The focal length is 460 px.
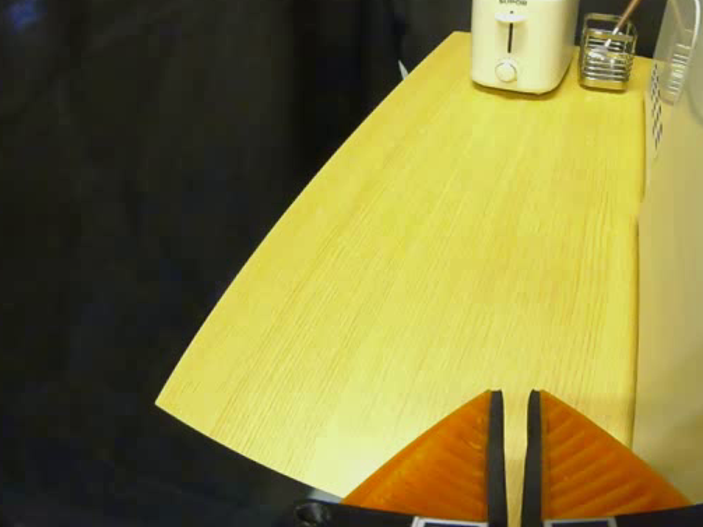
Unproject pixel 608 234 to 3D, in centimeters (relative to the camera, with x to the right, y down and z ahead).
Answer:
(23.3, -2.7, 35.8)

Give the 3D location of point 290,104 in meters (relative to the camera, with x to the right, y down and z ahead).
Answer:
(-0.098, -0.241, 0.588)

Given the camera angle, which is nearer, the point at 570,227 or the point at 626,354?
the point at 626,354

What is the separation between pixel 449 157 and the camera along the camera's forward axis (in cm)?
46.6

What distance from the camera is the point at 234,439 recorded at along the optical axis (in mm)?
305

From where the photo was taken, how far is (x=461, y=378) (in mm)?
308

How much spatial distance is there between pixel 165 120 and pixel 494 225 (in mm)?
382

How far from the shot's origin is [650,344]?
0.251 metres

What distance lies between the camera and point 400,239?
40.2 cm

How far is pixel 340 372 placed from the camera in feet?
1.080

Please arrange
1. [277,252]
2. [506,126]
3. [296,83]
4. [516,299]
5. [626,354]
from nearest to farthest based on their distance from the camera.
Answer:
[626,354] → [516,299] → [277,252] → [506,126] → [296,83]

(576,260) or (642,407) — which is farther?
(576,260)

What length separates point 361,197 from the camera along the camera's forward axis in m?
0.446

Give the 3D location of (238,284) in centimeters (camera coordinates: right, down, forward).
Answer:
(-10.4, 2.3, 39.7)

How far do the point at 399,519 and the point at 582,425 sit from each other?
6.7cm

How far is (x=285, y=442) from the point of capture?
0.300 m

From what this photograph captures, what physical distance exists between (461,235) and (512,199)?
7.3 cm

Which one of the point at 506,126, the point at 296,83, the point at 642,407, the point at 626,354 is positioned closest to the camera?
the point at 642,407

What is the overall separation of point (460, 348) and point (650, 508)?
255 millimetres

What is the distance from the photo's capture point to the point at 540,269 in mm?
352

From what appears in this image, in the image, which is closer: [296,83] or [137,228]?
[137,228]

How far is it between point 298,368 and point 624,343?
25.0 centimetres

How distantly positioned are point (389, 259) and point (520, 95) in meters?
0.344
